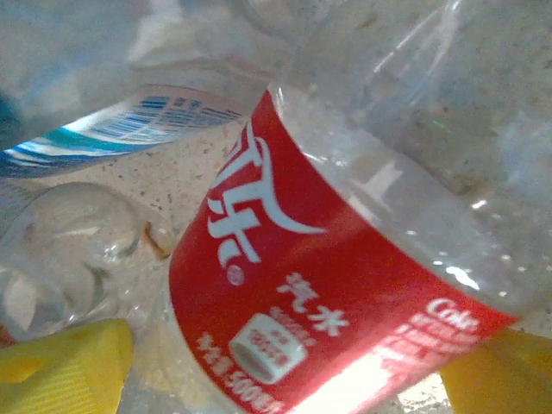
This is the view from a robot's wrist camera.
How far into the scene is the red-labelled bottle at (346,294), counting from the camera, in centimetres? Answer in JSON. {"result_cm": 5}
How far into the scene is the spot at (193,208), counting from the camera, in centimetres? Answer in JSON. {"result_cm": 14}
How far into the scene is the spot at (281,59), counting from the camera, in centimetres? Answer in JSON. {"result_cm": 11}
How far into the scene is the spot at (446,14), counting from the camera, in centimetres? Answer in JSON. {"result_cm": 8}
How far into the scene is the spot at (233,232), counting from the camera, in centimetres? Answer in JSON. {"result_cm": 6}
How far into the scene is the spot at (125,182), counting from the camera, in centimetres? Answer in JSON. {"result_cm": 15}
